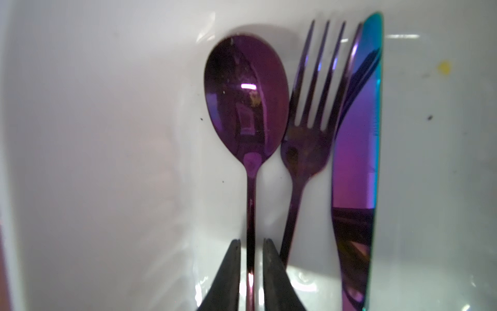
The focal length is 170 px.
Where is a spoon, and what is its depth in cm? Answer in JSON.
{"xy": [246, 85], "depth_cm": 7.4}
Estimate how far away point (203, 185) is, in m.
0.100
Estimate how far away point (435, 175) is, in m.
0.074
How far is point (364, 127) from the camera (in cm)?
7.1
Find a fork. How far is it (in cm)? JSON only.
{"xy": [306, 144], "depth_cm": 7.8}
